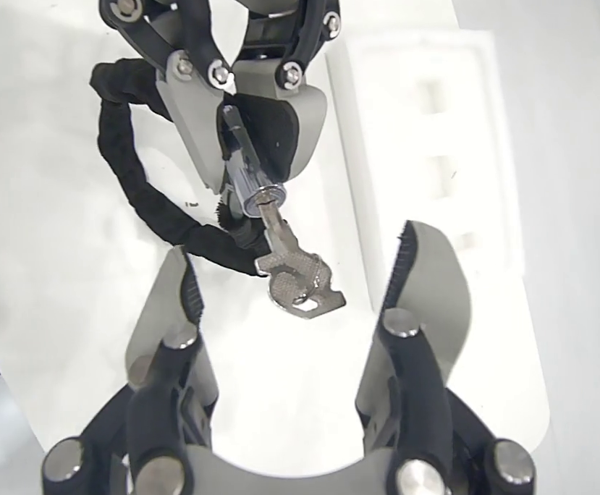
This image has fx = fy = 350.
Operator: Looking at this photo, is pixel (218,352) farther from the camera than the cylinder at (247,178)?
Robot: yep
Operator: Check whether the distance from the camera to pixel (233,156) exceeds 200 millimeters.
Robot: nope
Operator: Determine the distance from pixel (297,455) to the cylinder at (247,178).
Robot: 36.0 centimeters
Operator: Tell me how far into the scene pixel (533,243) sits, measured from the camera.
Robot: 129.3 centimeters
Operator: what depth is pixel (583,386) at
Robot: 144.9 centimeters
